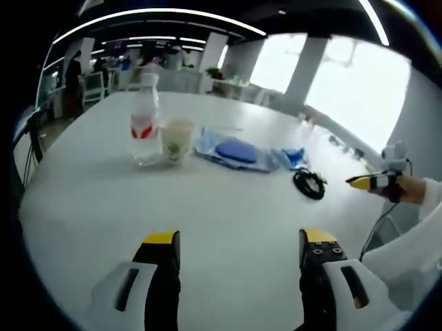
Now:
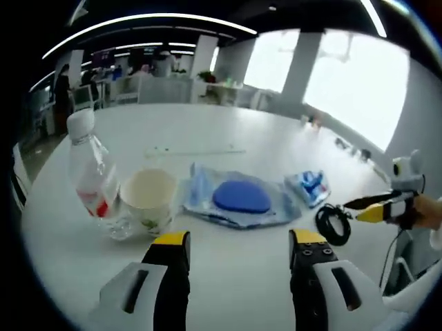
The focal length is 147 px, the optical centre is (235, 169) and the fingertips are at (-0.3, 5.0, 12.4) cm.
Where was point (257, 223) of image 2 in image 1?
[245, 166]
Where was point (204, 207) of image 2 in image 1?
[209, 152]
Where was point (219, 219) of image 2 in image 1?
[218, 160]
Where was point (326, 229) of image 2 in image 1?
[302, 186]
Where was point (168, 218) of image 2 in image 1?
[186, 148]
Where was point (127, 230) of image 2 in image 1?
[150, 161]
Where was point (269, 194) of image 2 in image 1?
[256, 153]
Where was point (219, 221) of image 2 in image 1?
[218, 161]
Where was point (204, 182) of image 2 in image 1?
[210, 140]
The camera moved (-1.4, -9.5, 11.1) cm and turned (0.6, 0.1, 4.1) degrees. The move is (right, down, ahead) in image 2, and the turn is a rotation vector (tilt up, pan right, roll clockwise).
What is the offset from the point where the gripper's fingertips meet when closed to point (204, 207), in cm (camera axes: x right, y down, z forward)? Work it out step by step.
In image 1: (209, 152)
Lens distortion: small
Corrected for the turn = (209, 152) rotated by (-0.6, -0.1, -4.1) degrees = (208, 155)
Parallax in y = 155 - 207 = -52 px
Pixels from centre = 155 - 169 = -14 px
Depth = (focal length * move down - pixels from centre * move ahead) / parallax = (147 * (-9.5) - (-14) * 11.1) / (-52) = (-1396.5 - (-155.4)) / (-52) = -1241.1 / (-52) = 23.9 cm
Right of the camera ≈ -5.1 cm
Down from the camera ≈ 6.3 cm
Offset = (right, down, depth) - fingertips = (-5.1, 6.3, 23.9) - (-0.3, 5.0, 12.4) = (-4.8, 1.3, 11.5) cm
Between the fingers? no
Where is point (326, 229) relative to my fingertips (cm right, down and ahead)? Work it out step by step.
In image 1: (302, 186)
Lens distortion: too large to triangulate
Estimated depth ≈ 24.1 cm
Right of the camera ≈ 18.7 cm
Down from the camera ≈ 12.2 cm
Offset = (right, down, depth) - fingertips = (18.7, 12.2, 24.1) - (-0.3, 5.0, 12.4) = (19.0, 7.2, 11.7) cm
Between the fingers? no
